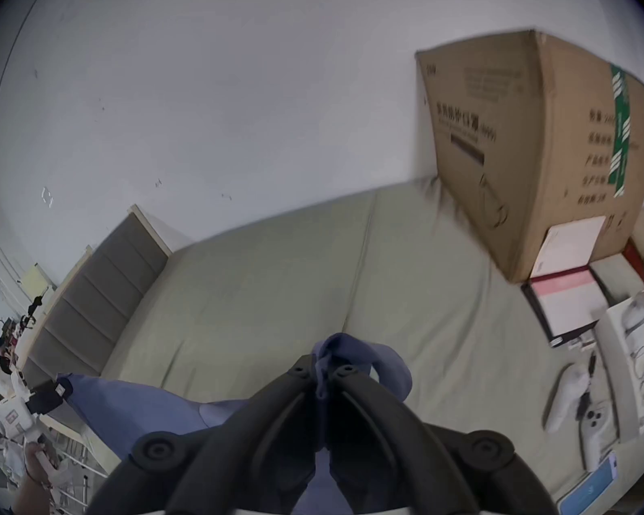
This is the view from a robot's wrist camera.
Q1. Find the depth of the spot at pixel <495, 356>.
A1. 0.318 m

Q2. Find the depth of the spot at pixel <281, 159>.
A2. 0.874 m

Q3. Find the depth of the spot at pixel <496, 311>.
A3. 0.377 m

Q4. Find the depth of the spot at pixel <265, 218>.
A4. 1.045 m

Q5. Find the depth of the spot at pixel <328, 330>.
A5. 0.491 m

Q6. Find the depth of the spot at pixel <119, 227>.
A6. 0.895 m

